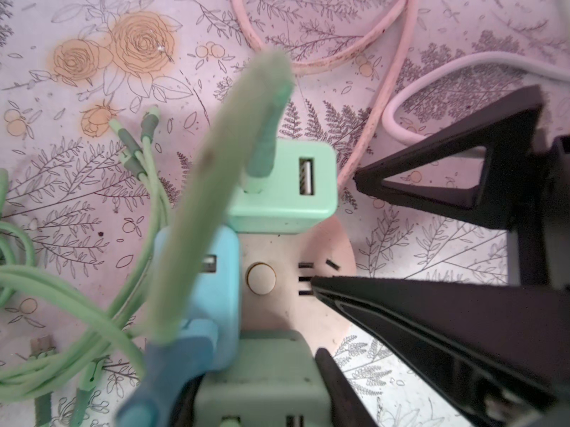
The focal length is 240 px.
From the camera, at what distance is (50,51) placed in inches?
5.35

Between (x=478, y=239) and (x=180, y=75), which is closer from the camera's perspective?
(x=180, y=75)

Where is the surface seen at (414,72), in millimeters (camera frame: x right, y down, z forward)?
(93, -96, 187)

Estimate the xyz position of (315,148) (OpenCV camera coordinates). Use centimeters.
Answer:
(1.0, -2.0, 8.2)

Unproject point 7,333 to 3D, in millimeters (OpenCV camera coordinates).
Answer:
(-148, 60, 112)

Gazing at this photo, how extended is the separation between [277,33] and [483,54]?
15.9 cm

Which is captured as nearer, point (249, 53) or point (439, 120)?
point (249, 53)

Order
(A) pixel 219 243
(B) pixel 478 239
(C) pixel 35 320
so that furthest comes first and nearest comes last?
(B) pixel 478 239 > (C) pixel 35 320 > (A) pixel 219 243

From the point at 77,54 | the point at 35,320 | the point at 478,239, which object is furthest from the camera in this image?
the point at 478,239

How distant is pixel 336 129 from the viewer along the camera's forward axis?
0.168 m

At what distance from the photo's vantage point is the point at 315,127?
16.5cm

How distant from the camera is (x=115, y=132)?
13.7 centimetres

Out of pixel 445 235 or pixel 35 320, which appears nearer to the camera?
pixel 35 320

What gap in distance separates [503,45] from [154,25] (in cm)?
25.9

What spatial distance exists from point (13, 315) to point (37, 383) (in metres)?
0.036

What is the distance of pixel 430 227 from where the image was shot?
0.566 feet

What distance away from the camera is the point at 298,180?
79 mm

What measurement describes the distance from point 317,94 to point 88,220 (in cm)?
16.1

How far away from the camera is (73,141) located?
13.2 centimetres

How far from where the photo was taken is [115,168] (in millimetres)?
135

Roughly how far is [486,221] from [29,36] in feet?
0.890

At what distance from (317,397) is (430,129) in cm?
18.1

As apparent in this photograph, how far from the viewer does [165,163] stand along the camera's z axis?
0.464ft
